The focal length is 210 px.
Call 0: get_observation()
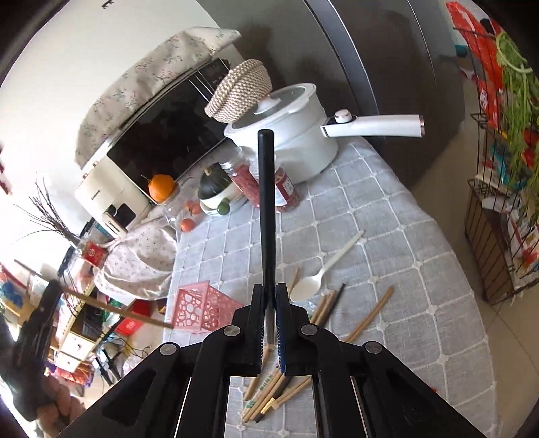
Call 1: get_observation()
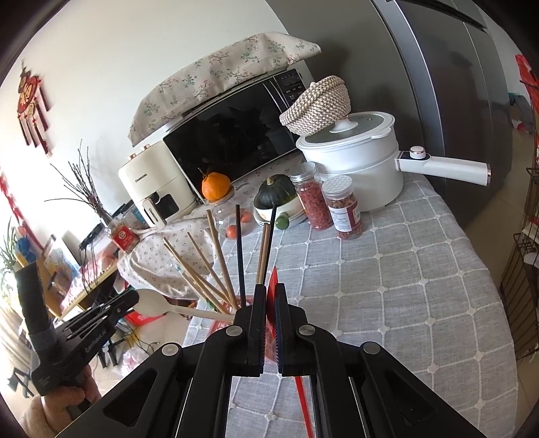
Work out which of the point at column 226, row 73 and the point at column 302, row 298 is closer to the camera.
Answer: point at column 302, row 298
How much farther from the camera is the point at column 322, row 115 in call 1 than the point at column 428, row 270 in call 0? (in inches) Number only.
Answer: 4.8
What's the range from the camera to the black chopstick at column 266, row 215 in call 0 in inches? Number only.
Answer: 3.6
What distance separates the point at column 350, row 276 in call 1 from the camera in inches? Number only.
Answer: 13.3
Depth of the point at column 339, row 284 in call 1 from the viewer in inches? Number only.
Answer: 13.3
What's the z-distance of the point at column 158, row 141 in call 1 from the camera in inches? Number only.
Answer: 23.2
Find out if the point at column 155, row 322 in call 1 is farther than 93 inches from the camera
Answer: No.
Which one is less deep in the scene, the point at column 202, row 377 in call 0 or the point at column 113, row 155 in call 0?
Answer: point at column 202, row 377 in call 0
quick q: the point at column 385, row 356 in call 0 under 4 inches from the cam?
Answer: Yes.
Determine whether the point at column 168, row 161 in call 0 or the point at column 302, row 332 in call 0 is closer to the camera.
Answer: point at column 302, row 332 in call 0
